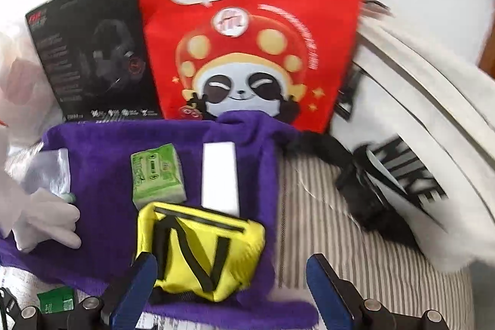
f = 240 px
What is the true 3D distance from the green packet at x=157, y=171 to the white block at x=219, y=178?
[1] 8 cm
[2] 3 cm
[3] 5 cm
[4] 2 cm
1
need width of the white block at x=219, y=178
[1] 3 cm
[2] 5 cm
1
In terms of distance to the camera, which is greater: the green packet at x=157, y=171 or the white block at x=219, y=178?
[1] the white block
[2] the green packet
2
